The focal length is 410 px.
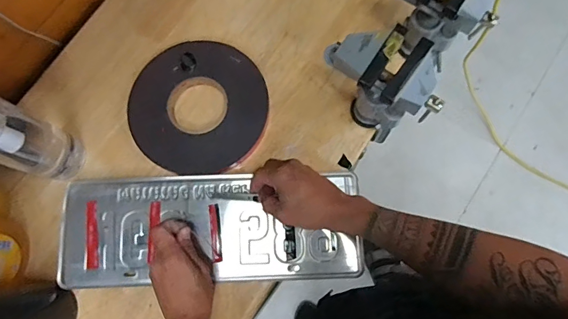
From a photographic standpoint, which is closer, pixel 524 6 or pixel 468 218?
pixel 468 218

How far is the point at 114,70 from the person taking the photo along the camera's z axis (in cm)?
60.1

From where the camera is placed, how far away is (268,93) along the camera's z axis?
57.7 centimetres

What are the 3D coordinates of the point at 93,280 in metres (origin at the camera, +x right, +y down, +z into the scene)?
(-0.241, 0.154, 0.514)

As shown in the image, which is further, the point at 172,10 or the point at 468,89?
the point at 468,89

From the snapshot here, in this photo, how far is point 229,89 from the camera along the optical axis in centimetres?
57.3

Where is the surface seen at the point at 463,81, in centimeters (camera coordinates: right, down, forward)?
(58.9, -25.7, 133.5)

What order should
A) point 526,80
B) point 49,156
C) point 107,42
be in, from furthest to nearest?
point 526,80 → point 107,42 → point 49,156

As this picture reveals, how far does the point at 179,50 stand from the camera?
1.887 ft

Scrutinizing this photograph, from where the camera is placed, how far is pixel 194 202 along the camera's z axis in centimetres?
53.4

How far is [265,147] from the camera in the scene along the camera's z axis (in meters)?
0.560

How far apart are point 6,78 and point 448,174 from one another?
47.61 inches

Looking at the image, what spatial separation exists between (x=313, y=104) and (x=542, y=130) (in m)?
1.198

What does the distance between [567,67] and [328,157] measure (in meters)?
1.350

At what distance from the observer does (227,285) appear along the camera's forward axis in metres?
0.527

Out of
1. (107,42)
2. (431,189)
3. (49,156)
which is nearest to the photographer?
(49,156)

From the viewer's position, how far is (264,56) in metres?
0.591

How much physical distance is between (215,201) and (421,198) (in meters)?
0.931

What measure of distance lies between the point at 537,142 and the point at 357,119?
1.145 m

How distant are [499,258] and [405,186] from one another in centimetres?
96.2

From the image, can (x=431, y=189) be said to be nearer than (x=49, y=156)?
No

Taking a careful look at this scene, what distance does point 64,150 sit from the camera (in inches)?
21.09

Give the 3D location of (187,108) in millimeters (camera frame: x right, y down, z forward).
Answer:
(-136, -71, 570)
